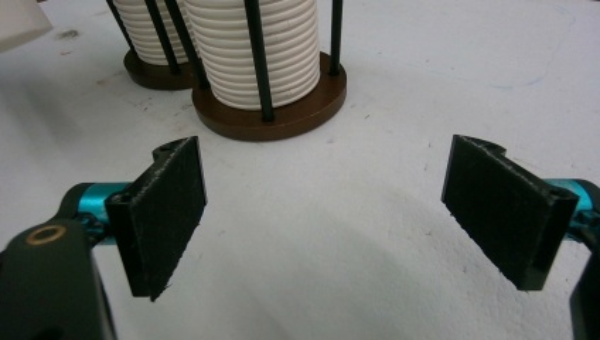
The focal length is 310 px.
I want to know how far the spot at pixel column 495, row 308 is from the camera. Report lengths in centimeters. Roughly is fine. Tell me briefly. 11 cm.
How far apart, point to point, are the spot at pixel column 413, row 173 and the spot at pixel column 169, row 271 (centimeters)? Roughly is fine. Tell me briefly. Just about 13 cm.
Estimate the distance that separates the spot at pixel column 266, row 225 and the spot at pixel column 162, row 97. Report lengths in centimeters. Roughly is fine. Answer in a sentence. That's roughly 15 cm.
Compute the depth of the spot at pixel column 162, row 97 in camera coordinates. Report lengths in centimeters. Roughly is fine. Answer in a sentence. The spot at pixel column 162, row 97 sits about 23 cm away.
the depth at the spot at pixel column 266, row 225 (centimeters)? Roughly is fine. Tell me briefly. Looks like 14 cm.
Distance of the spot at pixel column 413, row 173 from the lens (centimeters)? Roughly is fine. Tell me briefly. 16 cm from the camera.
